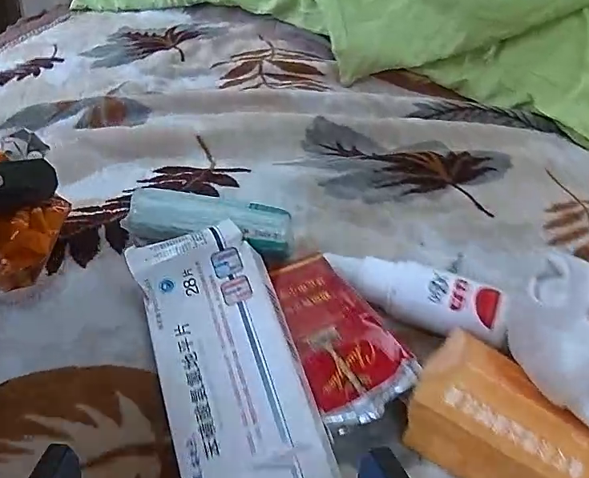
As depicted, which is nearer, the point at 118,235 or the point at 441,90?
the point at 118,235

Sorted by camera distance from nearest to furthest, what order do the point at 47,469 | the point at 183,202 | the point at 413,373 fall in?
the point at 47,469, the point at 413,373, the point at 183,202

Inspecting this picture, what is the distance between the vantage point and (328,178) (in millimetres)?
313

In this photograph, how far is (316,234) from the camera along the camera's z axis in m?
0.277

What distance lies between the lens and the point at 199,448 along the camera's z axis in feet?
0.512

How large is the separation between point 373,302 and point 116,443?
5.24 inches

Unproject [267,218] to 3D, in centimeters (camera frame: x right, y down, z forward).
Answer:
(-1.2, -0.9, 21.6)

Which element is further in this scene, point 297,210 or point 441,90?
point 441,90

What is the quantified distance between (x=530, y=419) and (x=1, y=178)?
0.225 meters

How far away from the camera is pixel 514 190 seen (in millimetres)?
349

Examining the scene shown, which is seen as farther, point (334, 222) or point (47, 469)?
point (334, 222)

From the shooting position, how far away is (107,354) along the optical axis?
0.664 ft

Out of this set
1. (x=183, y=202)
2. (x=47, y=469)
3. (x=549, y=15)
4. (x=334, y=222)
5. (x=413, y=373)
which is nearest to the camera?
(x=47, y=469)

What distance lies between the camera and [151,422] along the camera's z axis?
0.178m

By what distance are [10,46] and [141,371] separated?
22.72 inches

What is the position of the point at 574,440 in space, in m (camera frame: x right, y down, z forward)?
(0.115, 0.073, 0.161)

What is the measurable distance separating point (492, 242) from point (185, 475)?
23.1 cm

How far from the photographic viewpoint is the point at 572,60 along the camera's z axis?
0.451 metres

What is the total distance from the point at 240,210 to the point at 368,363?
85 millimetres

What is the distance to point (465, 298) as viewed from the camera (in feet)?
0.711

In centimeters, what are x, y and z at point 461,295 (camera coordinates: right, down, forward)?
(7.8, 2.4, 21.8)

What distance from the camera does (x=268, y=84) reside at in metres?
0.442

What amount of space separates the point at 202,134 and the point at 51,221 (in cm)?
17.6
